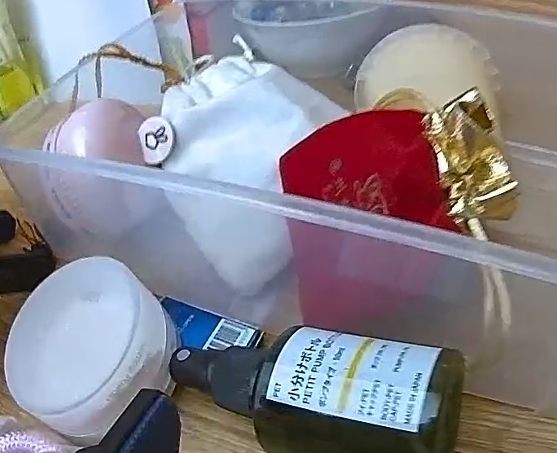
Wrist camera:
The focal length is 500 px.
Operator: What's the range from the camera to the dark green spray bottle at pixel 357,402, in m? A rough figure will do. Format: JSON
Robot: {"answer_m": 0.12}
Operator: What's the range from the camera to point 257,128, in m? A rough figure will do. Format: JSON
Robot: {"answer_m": 0.22}
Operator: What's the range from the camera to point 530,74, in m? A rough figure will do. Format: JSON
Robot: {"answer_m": 0.22}
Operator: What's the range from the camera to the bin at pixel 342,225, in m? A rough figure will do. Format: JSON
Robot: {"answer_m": 0.12}
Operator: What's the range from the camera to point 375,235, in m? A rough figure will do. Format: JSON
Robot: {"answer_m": 0.12}
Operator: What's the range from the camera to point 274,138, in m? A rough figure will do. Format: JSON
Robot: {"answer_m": 0.21}
